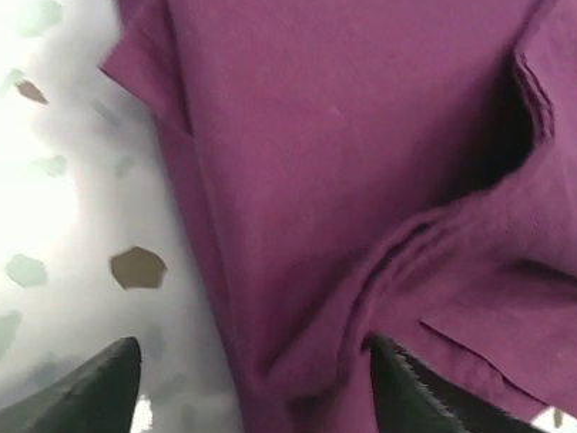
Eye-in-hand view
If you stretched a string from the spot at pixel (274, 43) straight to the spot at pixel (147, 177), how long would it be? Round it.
6 cm
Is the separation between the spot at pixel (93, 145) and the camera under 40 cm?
yes
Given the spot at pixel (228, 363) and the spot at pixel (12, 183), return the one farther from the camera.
the spot at pixel (228, 363)
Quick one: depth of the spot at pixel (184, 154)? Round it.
18 cm
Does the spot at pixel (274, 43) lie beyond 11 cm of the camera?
yes
